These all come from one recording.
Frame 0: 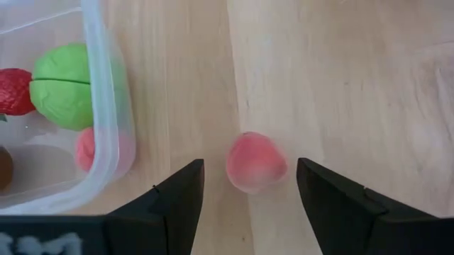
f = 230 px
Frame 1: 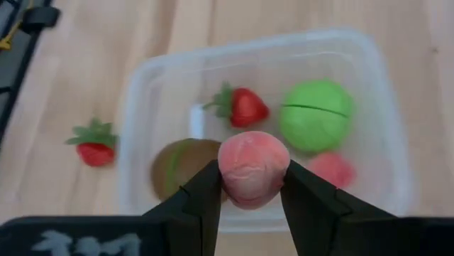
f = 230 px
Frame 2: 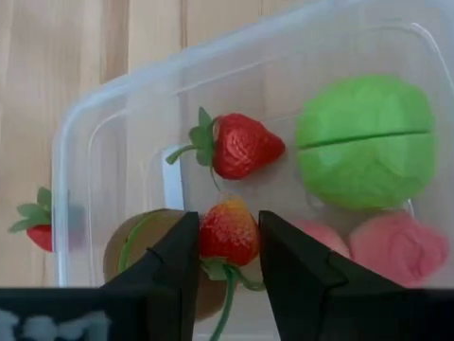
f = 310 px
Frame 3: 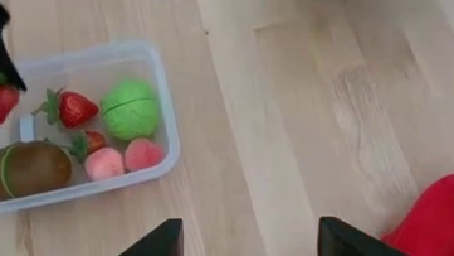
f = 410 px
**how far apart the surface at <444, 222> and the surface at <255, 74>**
20.3 cm

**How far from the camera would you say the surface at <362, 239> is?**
8.9 cm

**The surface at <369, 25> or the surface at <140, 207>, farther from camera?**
The surface at <369, 25>

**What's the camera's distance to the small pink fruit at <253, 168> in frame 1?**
9.3 cm

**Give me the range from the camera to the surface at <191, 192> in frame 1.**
7.2 cm

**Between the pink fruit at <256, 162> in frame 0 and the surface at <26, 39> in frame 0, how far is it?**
21.4 cm

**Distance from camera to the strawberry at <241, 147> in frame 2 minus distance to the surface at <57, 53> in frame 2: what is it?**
-10.6 cm

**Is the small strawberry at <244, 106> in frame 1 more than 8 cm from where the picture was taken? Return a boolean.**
True

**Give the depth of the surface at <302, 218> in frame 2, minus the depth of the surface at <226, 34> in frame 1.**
-7.9 cm

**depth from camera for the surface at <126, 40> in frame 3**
40.7 cm

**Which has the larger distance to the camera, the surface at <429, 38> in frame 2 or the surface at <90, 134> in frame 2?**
The surface at <90, 134> in frame 2

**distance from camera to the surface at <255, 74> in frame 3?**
39.3 cm

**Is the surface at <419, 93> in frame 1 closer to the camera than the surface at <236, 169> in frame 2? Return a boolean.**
False

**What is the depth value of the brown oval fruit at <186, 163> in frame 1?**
15.0 cm

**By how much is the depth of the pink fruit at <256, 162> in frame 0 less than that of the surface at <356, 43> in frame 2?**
3.7 cm

